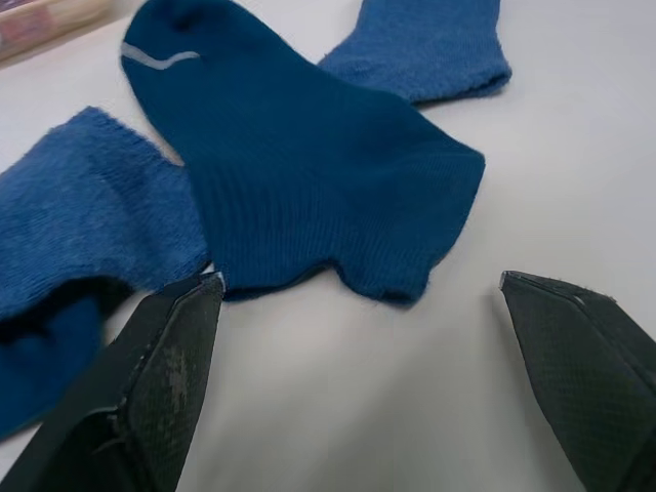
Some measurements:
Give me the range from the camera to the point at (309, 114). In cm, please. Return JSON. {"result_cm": 15.8}
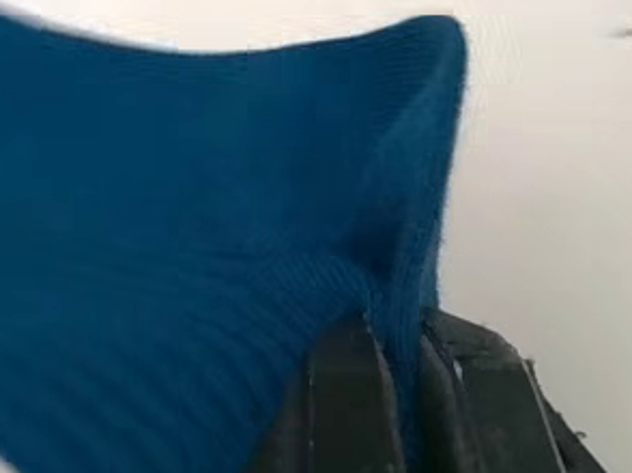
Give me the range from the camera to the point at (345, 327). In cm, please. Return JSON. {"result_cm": 8.0}
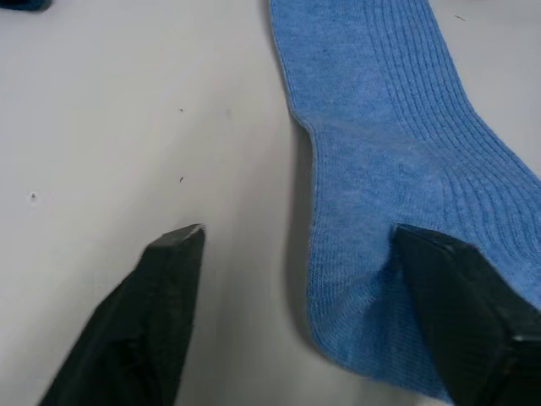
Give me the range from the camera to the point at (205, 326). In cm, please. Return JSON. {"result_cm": 9.2}
